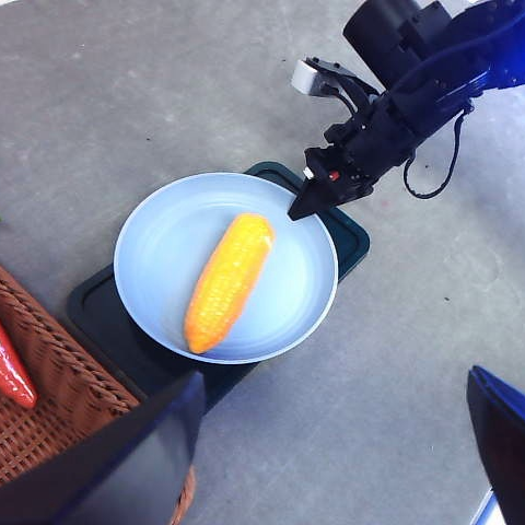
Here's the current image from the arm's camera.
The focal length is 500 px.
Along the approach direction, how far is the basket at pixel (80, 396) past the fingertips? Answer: Approximately 8.1 inches
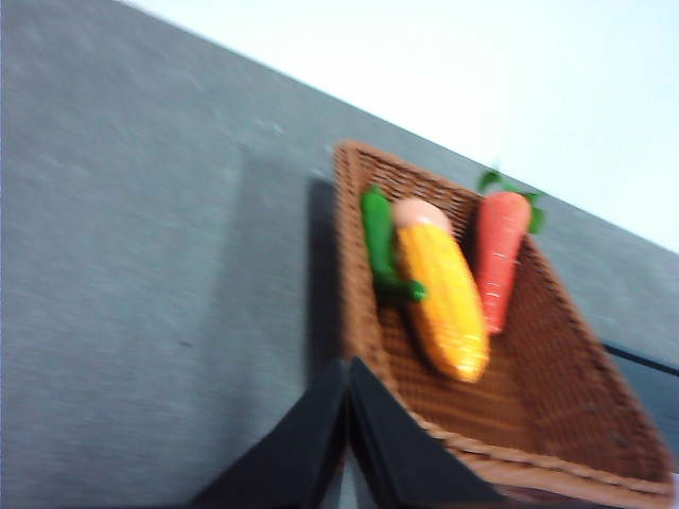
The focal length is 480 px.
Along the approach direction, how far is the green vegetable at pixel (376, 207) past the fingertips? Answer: Approximately 10.7 inches
